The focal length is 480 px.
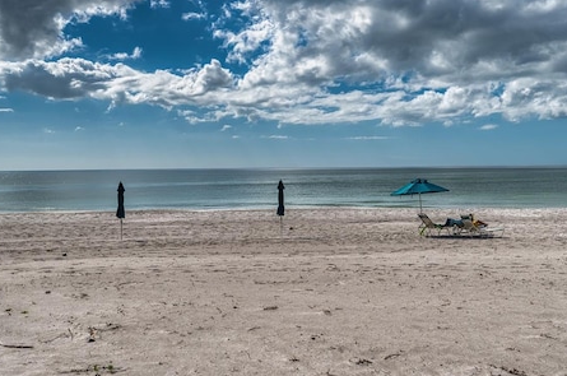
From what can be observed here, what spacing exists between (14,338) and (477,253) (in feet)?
36.5

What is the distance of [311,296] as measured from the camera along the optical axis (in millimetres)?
8636

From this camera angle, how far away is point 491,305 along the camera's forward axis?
750cm

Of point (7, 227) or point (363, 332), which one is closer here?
point (363, 332)

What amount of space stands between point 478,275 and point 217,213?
23.6 metres

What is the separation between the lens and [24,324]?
24.6ft

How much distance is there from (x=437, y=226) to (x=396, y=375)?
42.9 feet

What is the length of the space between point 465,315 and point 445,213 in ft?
76.6

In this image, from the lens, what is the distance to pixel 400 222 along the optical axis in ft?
77.7

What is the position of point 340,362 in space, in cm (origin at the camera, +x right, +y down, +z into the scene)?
(66, 198, 551)

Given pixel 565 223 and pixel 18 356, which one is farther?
pixel 565 223

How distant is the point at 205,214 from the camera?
31164 mm

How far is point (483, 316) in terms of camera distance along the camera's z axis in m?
6.91

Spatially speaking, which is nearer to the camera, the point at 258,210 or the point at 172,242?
the point at 172,242

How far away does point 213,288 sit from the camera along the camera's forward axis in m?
9.55

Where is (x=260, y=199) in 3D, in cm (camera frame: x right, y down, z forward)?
(-233, 121, 5153)

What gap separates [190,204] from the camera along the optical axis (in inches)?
1796

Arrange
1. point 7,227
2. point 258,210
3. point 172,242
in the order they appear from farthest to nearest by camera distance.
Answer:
point 258,210
point 7,227
point 172,242

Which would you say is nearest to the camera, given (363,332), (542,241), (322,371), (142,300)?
(322,371)

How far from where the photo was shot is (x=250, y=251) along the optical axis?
14.9 m

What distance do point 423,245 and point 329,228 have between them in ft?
21.5

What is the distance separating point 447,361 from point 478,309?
2.28 metres

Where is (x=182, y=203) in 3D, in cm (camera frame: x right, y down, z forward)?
(-954, 145, 4753)
